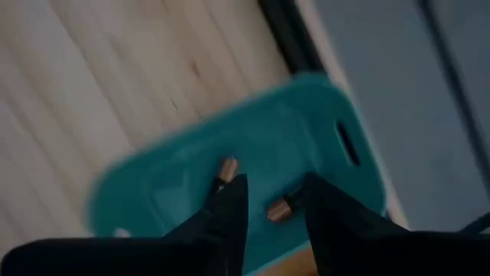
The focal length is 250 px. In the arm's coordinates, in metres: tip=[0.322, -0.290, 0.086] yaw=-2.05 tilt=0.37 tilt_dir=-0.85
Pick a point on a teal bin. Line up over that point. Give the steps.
Teal bin: at (253, 169)
Going straight down, the gripper lands at: (244, 161)
Gap right in the picture ≈ 0.007 m
Gap up in the picture ≈ -0.007 m
Picture right, in the arm's axes = (cos(yaw), sin(yaw)) = (cos(-2.05), sin(-2.05)) = (-0.461, -0.887)
Picture up, in the arm's axes = (-sin(yaw), cos(yaw)) = (0.887, -0.461)
Move = gap right × picture right + gap up × picture up = 0.007 × (-0.461, -0.887) + (-0.007) × (0.887, -0.461) = (-0.009, -0.003) m
Target = tip + move = (0.322, -0.290) + (-0.009, -0.003) = (0.313, -0.293) m
Distance to move = √((-0.009)² + (-0.003)²) = 0.009 m
Already lined up (within 0.02 m)? 0.009 < 0.02, so yes
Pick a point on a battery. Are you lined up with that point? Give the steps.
Battery: at (279, 210)
Going straight down, the gripper lands at: (244, 161)
Gap right in the picture ≈ 0.026 m
Gap up in the picture ≈ -0.039 m
Picture right, in the arm's axes = (cos(yaw), sin(yaw)) = (cos(-2.05), sin(-2.05)) = (-0.461, -0.887)
Picture up, in the arm's axes = (-sin(yaw), cos(yaw)) = (0.887, -0.461)
Move = gap right × picture right + gap up × picture up = 0.026 × (-0.461, -0.887) + (-0.039) × (0.887, -0.461) = (-0.047, -0.005) m
Target = tip + move = (0.322, -0.290) + (-0.047, -0.005) = (0.275, -0.295) m
Distance to move = √((-0.047)² + (-0.005)²) = 0.047 m
Lined up (within 0.02 m)? 0.047 ≥ 0.02, so no
